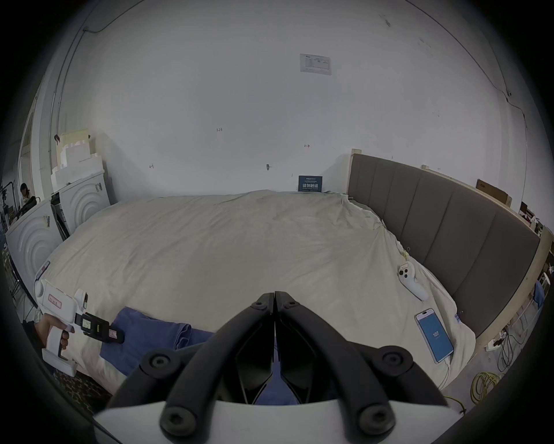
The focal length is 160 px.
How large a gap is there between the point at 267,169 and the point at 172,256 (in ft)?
2.826

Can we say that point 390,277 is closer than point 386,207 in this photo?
Yes

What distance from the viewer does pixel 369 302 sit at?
33.9 centimetres

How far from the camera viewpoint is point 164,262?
45.3 centimetres

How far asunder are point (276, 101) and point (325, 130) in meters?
0.390

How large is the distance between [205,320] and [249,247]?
28.6cm

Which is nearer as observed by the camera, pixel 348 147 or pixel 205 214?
pixel 205 214

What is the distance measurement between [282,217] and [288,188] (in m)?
0.506

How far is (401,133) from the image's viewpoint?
3.160 feet

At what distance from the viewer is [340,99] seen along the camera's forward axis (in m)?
0.890

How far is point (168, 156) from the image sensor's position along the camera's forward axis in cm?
103.4

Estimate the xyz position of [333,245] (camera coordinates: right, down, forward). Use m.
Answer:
(0.198, 0.081, 0.547)

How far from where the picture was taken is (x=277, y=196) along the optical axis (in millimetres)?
1021

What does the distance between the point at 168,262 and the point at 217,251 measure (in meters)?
0.177

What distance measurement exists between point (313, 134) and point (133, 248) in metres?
1.219

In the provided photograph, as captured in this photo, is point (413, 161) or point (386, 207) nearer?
point (386, 207)

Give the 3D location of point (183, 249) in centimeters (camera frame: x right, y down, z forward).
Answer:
(-33.8, 9.6, 52.2)

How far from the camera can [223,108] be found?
2.999ft

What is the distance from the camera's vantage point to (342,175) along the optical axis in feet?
3.771

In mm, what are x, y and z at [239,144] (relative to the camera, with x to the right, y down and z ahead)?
(-261, -544, 1037)

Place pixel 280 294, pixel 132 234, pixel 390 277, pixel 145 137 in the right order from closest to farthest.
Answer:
1. pixel 280 294
2. pixel 390 277
3. pixel 132 234
4. pixel 145 137

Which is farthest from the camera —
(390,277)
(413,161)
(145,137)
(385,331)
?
(413,161)

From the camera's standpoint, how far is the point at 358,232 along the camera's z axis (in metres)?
0.611
